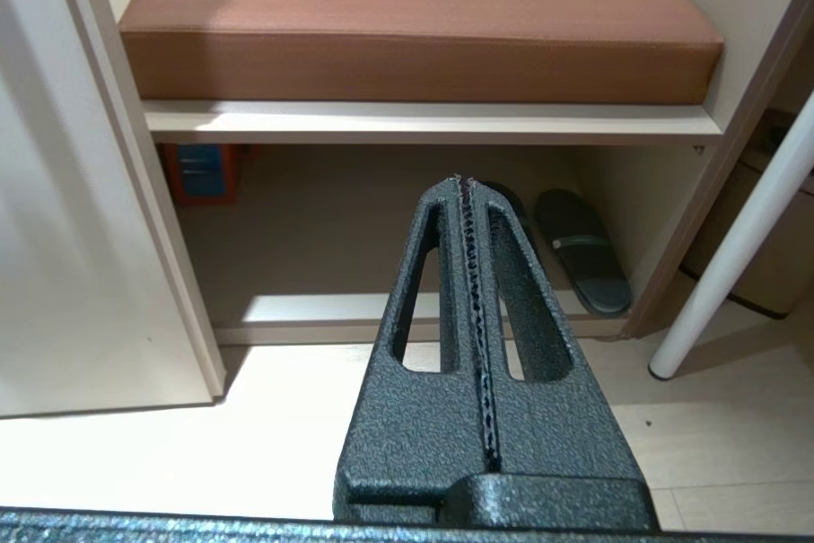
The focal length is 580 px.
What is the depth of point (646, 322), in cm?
98.9
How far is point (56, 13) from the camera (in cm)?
45.0
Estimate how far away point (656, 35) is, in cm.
67.6
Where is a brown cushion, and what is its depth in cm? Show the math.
Location: (309, 2)
Opposite edges: (131, 0), (694, 6)
Apparent size = sqrt((694 - 131)^2 + (6 - 0)^2) = 563 px
Actual size ≈ 68.3 cm
Distance from the camera = focal length * actual size / apparent size = 580 * 68.3 / 563 = 70.4 cm
